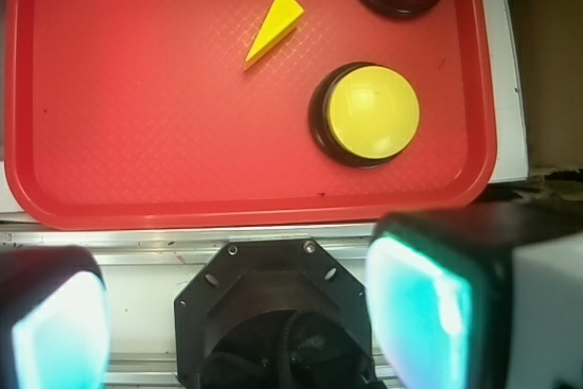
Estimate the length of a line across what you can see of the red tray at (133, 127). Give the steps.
Physical size: about 41.1 cm
Opposite edges: (6, 56), (487, 56)
Apparent size = 487 - 6 = 481 px
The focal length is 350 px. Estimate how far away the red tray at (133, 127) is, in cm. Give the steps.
Distance from the camera = focal length * physical size / apparent size = 350 * 41.1 / 481 = 29.9 cm
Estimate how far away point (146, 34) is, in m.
0.299
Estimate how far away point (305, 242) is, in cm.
27.4
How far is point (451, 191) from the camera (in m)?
0.292
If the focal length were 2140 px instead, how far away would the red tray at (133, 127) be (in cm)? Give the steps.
Distance from the camera = focal length * physical size / apparent size = 2140 * 41.1 / 481 = 182.9 cm
